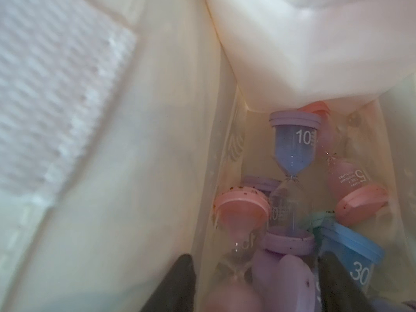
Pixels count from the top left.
Operator: Which is nearer in depth, the surface at (12, 305) or the surface at (354, 264)? Reply in plain English.
Robot: Looking at the surface at (12, 305) and the surface at (354, 264), the camera sits closer to the surface at (12, 305).
Operator: Let me know the depth of the surface at (42, 280). Reply in plain English.
Robot: The surface at (42, 280) is at a depth of 70 millimeters.
Operator: Say the depth of the surface at (124, 126). Reply in plain English.
Robot: As far as I can tell, the surface at (124, 126) is 75 millimeters from the camera.
Operator: Is the surface at (178, 284) farther from the camera than the surface at (8, 84), or is it the other way around? Reply in plain English.
Robot: From the camera's viewpoint, the farther of the surface at (178, 284) and the surface at (8, 84) is the surface at (178, 284).
Operator: What's the camera depth reading for the surface at (8, 32)? Reply in plain English.
Robot: The distance from the camera to the surface at (8, 32) is 48 millimeters.
Operator: Length of the straight line joining the surface at (178, 284) and the surface at (42, 280)? Reply in plain English.
Robot: The surface at (178, 284) and the surface at (42, 280) sit about 34 millimeters from each other.
